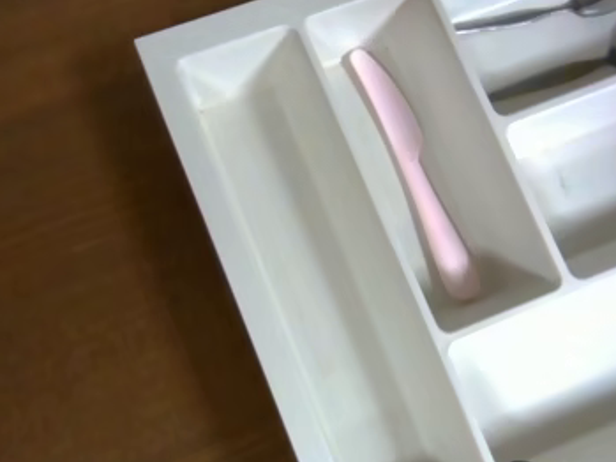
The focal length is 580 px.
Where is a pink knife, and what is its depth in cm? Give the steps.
Pixel: (392, 110)
Endpoints: (366, 51), (470, 298)
Span in pixels = √((470 - 366)² + (298 - 51)²) = 268 px
Physical span ≈ 17.3 cm
Depth = focal length · physical span / span in pixels = 580 · 17.3 / 268 = 37.4 cm
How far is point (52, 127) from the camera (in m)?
0.365
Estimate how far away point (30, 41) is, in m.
0.373
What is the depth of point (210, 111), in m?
0.367
